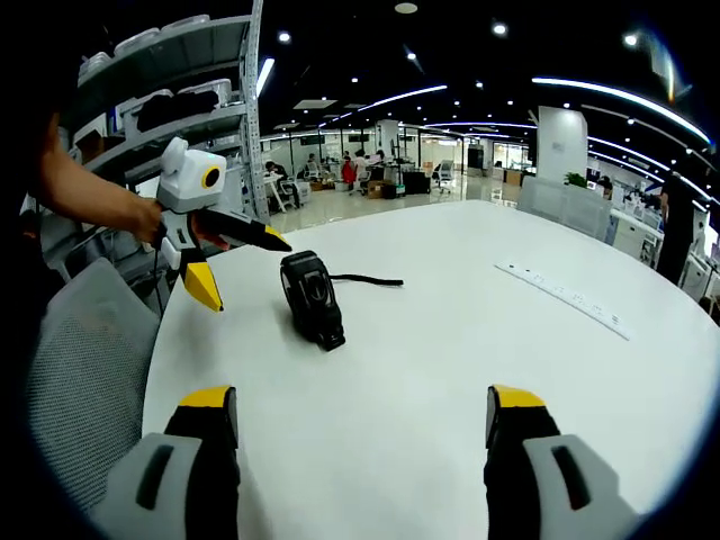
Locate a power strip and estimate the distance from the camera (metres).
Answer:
(559,296), 0.300 metres

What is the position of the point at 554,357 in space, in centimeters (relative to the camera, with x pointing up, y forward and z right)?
(-9.1, 20.1, 21.9)

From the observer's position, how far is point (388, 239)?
53.5cm

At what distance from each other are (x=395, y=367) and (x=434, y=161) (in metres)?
6.155

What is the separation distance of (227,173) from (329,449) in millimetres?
1260

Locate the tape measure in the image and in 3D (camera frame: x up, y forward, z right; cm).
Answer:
(312, 296), at (-1.8, 24.3, -5.5)

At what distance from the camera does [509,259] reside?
42.5cm

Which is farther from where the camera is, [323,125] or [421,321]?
[323,125]

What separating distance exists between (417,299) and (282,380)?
0.204 metres

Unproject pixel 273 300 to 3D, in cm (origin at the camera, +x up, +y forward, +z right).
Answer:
(-3.3, 33.9, -13.7)

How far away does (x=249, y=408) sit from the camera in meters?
0.179

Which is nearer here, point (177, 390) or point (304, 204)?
point (177, 390)

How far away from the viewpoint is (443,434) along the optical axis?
154mm

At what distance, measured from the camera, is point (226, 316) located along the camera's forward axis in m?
0.305

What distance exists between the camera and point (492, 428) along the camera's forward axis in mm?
78

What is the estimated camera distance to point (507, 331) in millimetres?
251

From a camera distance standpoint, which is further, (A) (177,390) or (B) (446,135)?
(B) (446,135)

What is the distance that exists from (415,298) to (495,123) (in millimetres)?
6578

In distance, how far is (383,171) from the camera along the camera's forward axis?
4.742m
